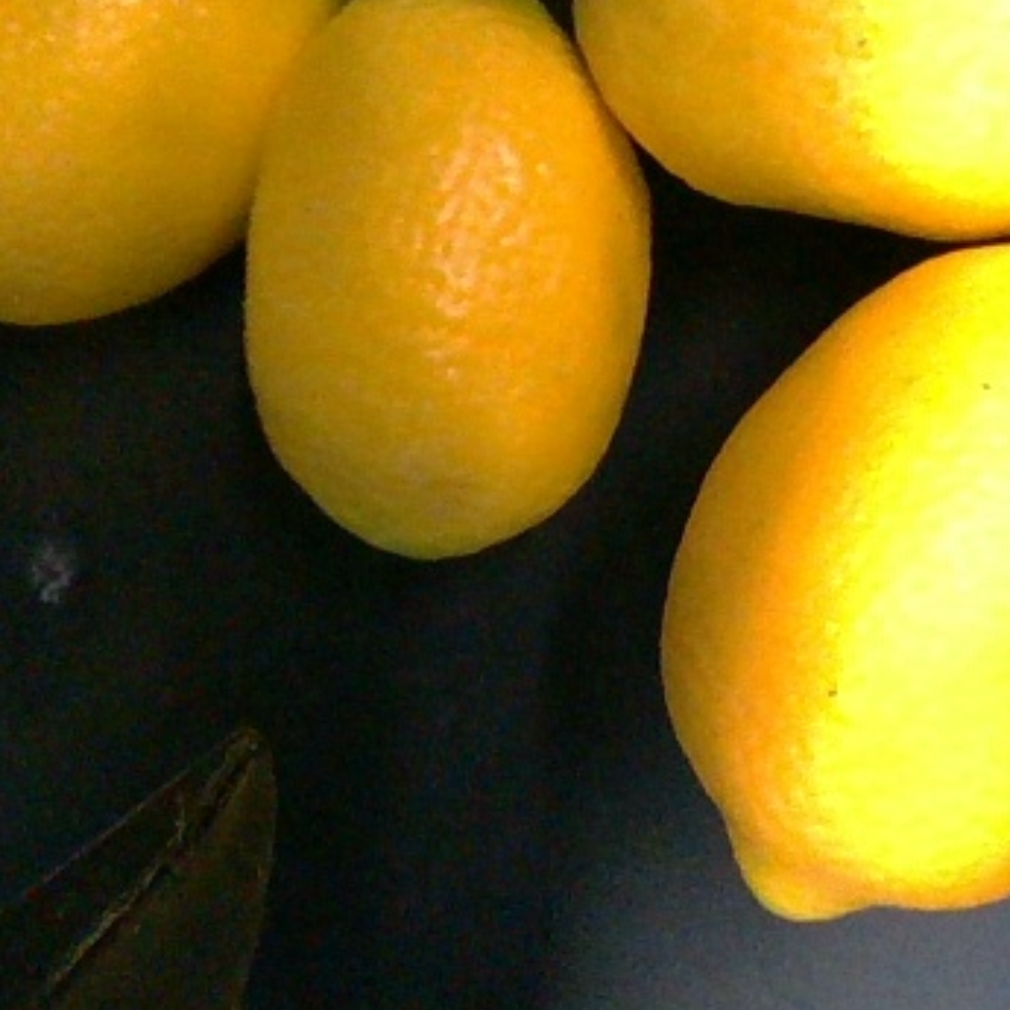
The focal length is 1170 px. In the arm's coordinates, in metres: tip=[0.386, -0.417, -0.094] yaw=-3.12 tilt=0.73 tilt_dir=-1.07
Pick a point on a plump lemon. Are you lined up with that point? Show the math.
Plump lemon: at (976, 569)
Where the gripper would land, going straight down: (810, 762)
Gap right in the image ≈ 0.016 m
Gap up in the image ≈ 0.020 m
Image right, in the arm's axes = (cos(yaw), sin(yaw)) = (cos(-3.12), sin(-3.12)) = (-1.000, -0.022)
Image up, in the arm's axes = (-sin(yaw), cos(yaw)) = (0.022, -1.000)
Move = gap right × image right + gap up × image up = 0.016 × (-1.000, -0.022) + 0.020 × (0.022, -1.000) = (-0.016, -0.020) m
Target = tip + move = (0.386, -0.417) + (-0.016, -0.020) = (0.370, -0.437) m
Length of the move = √((-0.016)² + (-0.020)²) = 0.026 m
Lined up (within 0.02 m)? 0.026 ≥ 0.02, so no
